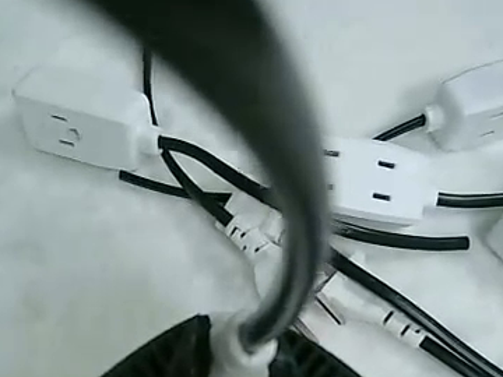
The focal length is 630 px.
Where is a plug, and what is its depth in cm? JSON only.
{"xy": [87, 119], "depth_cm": 22.5}
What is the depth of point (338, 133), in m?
0.262
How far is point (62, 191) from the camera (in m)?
0.242
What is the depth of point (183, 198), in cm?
24.3
